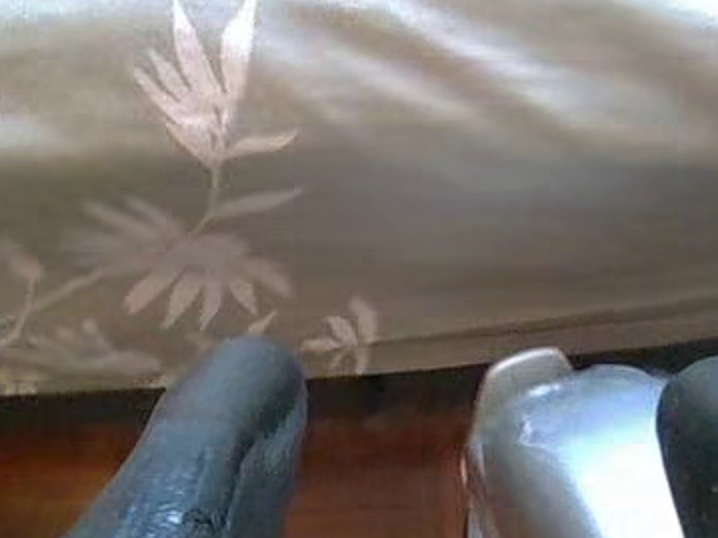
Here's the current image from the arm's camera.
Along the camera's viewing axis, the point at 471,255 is 13.1 in out.
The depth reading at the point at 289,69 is 11.4 in.
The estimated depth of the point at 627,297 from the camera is 13.6 in.
